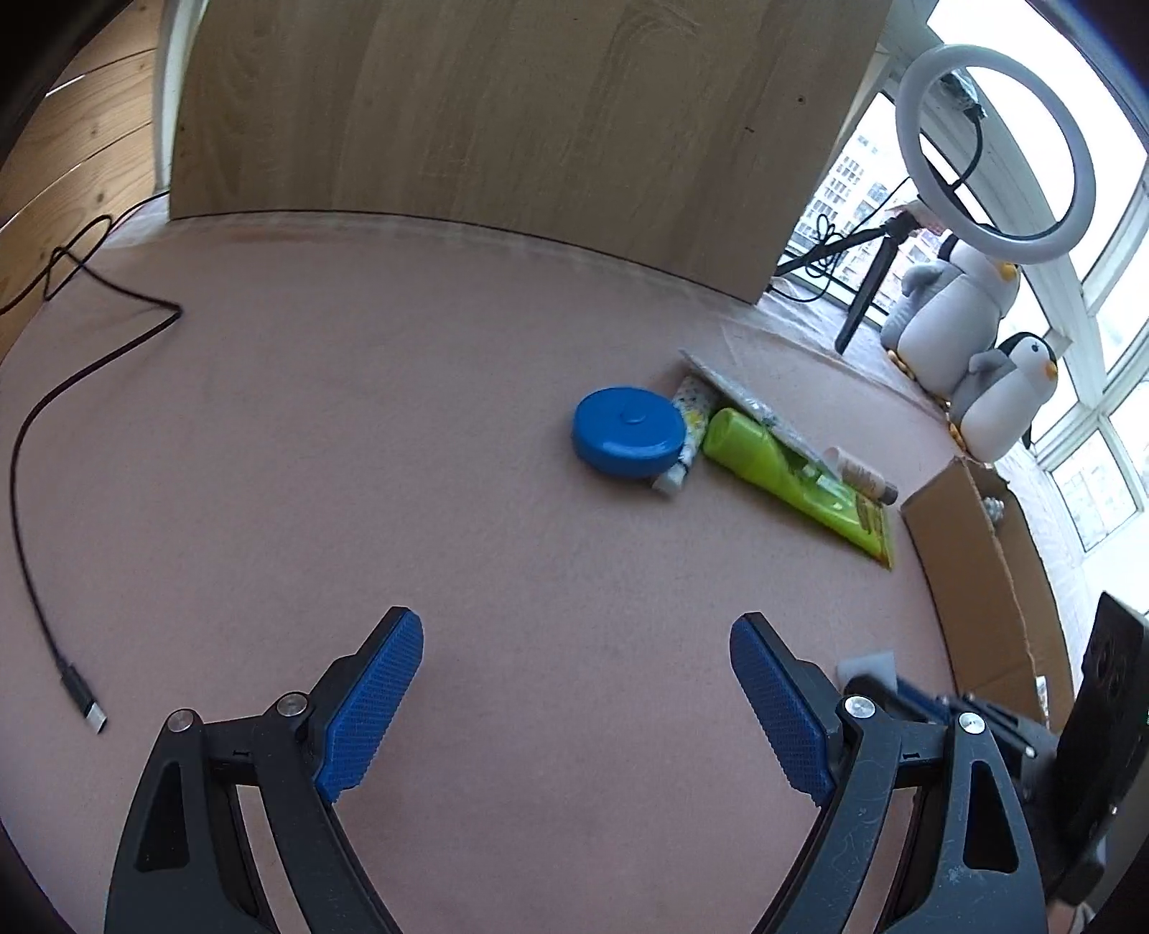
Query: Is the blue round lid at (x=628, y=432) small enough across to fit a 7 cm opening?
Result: Yes
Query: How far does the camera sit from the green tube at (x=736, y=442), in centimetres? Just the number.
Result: 20.1
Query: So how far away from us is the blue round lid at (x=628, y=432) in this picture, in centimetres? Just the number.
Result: 18.3
